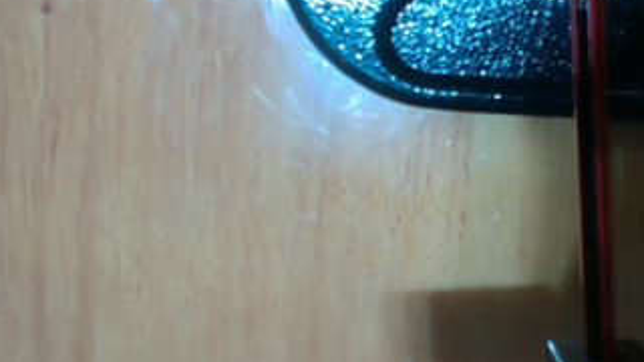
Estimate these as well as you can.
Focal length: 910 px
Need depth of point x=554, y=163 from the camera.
About 0.260 metres
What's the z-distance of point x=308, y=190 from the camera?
About 0.272 metres
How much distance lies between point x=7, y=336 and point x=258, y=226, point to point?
About 0.084 metres
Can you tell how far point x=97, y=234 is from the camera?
About 0.283 metres
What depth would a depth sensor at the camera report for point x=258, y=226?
About 0.275 metres
